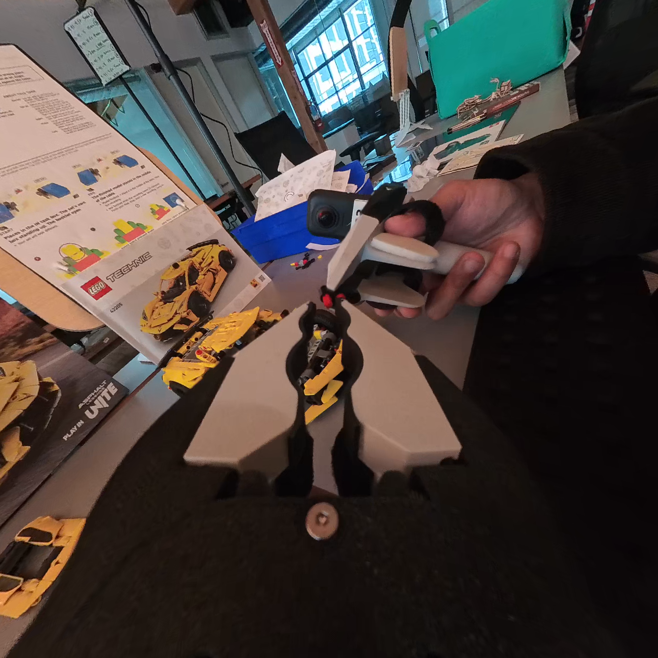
**Question:** Camera-to-propped instruction board near x=53, y=142 range? Give it in centimetres.
**Answer:** approximately 45.7 cm

**Question:** Quick one: depth of the booklet near x=171, y=284? Give it in centimetres.
**Answer:** approximately 45.9 cm

**Question:** hey which is further back, the surface at x=176, y=0 or the surface at x=248, y=354
**Answer:** the surface at x=176, y=0

**Question:** I need to know: is the blue bin near x=281, y=231 over 40 cm from the camera?
**Answer:** yep

**Question:** How far does the surface at x=140, y=204 lie from the point of view of this shot? Give it in centimetres.
**Answer:** approximately 50.1 cm

**Question:** Estimate how far from the lens the surface at x=139, y=460 is. Give it in centimetres.
**Answer:** approximately 6.3 cm

